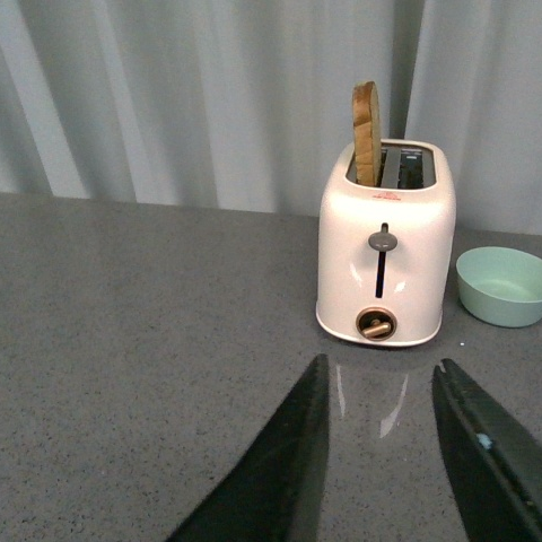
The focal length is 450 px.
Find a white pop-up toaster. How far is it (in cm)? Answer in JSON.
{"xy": [385, 236], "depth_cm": 36.7}
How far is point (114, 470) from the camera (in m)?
0.341
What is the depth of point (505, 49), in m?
0.589
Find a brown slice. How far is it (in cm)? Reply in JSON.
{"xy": [365, 102], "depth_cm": 41.6}
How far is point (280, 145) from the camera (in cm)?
71.2
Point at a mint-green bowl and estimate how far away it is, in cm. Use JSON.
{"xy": [510, 287], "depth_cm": 56.9}
